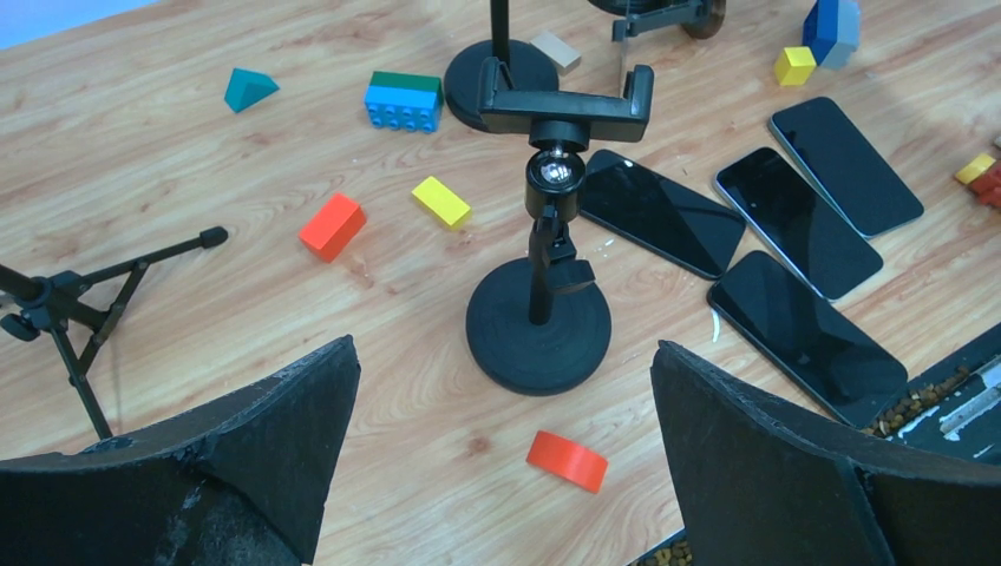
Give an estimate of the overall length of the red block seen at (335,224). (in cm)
5.2 centimeters
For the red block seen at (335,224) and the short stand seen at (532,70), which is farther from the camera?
The short stand
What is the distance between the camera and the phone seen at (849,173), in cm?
45.4 centimeters
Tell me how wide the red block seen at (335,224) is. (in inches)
1.3 inches
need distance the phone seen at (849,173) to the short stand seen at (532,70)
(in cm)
30.5 centimeters
